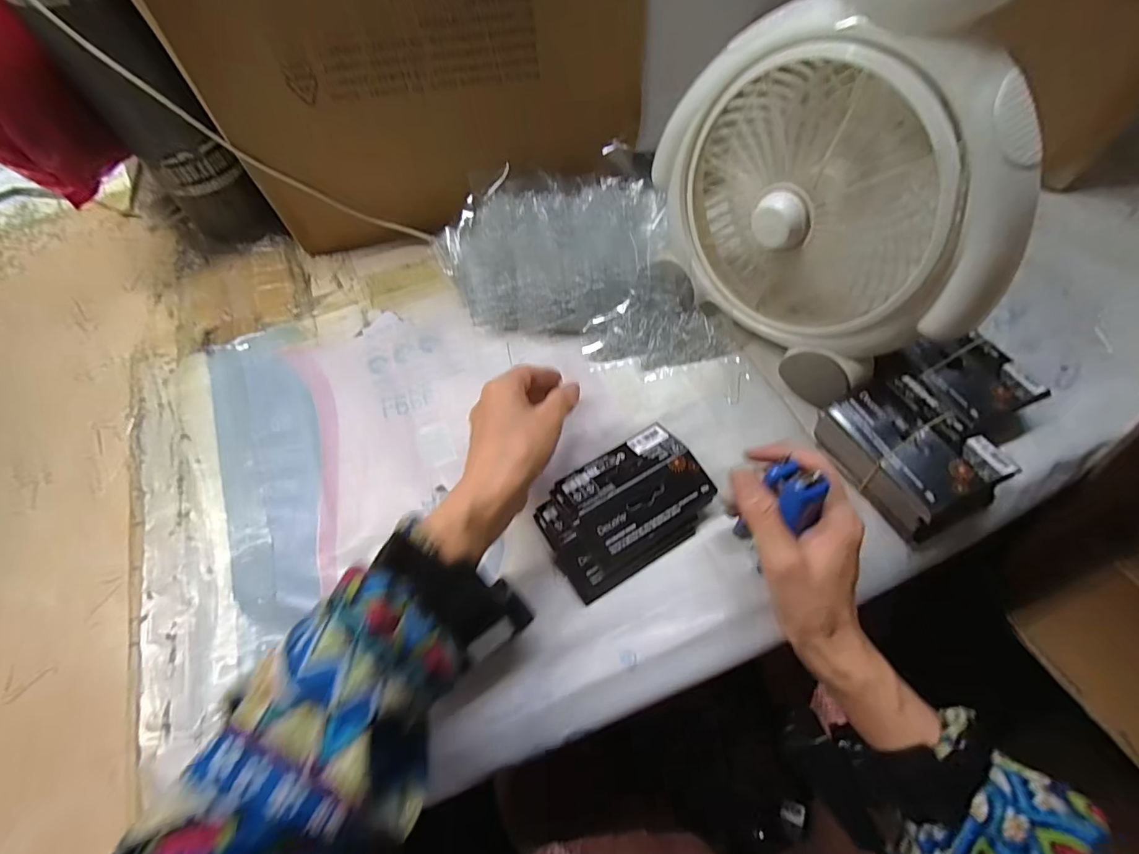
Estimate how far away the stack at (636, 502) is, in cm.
36.3
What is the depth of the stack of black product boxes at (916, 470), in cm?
35.9
